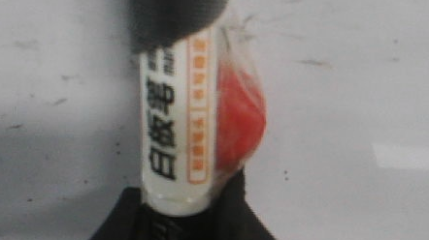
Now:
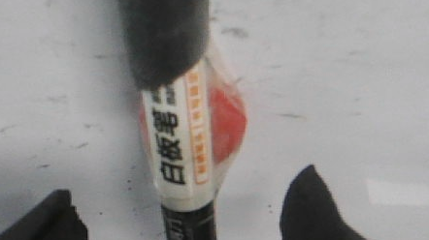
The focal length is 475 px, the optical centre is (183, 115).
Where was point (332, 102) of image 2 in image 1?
[361, 45]
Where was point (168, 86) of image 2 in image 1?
moved
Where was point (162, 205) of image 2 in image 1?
moved
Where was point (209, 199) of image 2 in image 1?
moved
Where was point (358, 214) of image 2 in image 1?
[383, 179]
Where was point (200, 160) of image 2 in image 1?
moved
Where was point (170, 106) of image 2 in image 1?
moved
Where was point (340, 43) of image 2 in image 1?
out of view
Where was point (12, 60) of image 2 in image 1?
out of view
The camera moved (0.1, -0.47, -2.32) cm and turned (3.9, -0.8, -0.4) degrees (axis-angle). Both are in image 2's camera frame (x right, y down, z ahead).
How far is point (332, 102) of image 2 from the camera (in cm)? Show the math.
Same point in image 1: (361, 45)
Lens distortion: small
Without the rotation = (361, 45) rotated by (-3.9, 0.8, 0.4) degrees = (368, 79)
Parallax in x = 368 - 332 = 36 px
Pixels from centre = 368 - 183 = 185 px
Depth = (focal length * move right - pixels from centre * move ahead) / parallax = (475 * 0.1 - 185 * (-2.32)) / 36 = (47.5 - (-429.2)) / 36 = 476.7 / 36 = 13.2 cm
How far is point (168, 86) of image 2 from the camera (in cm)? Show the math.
Same point in image 1: it moved, so can't triangulate
Estimated depth ≈ 10.8 cm
